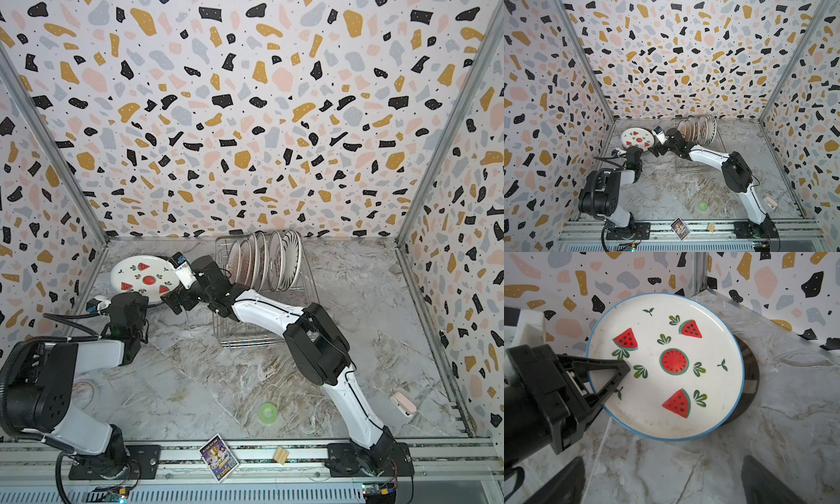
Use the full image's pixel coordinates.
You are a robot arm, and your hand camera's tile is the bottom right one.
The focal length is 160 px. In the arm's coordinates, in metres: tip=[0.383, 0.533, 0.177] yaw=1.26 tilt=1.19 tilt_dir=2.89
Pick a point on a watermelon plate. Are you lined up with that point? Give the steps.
Watermelon plate: pixel (666, 365)
Where the gripper would land if it went straight down: (677, 495)
Offset right in the image: about -0.002 m
Offset up in the image: about 0.131 m
Image right, in the arm's axes = (cos(yaw), sin(yaw)) = (cos(1.26), sin(1.26)) = (0.306, 0.952)
Image up, in the arm's axes = (-sin(yaw), cos(yaw)) = (-0.952, 0.306)
Move = offset right * image right + offset up * image up = -0.002 * (0.306, 0.952) + 0.131 * (-0.952, 0.306) = (-0.125, 0.038) m
Goal = tip + move = (0.383, 0.533) + (-0.125, 0.038) = (0.258, 0.571) m
Length of the move = sqrt((-0.125)^2 + 0.038^2) = 0.131 m
Lined up (within 0.02 m)? 0.131 >= 0.02, so no
